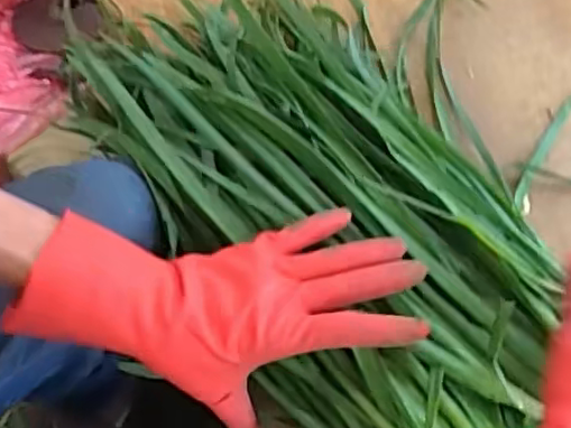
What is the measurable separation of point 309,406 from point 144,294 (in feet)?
0.384

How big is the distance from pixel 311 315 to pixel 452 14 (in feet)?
1.183

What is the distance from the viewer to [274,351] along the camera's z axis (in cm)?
37.6

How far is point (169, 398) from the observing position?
78.2 cm

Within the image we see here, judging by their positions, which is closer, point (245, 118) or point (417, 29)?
point (245, 118)

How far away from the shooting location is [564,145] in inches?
21.87

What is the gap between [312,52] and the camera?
556 millimetres

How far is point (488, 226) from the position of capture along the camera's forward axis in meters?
0.428

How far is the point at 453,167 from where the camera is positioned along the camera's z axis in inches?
18.73

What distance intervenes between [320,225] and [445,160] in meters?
0.118

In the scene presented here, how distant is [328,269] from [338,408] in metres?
0.079

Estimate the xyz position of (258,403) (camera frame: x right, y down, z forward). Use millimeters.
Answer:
(-17, 118, 432)

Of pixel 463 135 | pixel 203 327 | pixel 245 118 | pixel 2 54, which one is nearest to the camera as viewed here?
pixel 203 327

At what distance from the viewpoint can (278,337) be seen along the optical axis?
374 mm

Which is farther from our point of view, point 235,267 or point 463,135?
point 463,135

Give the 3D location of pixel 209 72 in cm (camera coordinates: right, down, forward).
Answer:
(-5.6, -10.4, 52.1)

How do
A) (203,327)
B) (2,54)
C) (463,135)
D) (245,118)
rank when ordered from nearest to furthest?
(203,327) → (245,118) → (463,135) → (2,54)

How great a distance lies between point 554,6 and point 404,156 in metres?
0.260

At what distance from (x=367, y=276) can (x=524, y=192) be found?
19.4 centimetres

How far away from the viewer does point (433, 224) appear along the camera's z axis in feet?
1.421

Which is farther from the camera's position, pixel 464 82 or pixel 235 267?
pixel 464 82

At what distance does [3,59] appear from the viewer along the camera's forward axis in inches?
27.83

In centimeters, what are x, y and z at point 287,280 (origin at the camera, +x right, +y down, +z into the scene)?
(0.1, 3.7, 38.7)
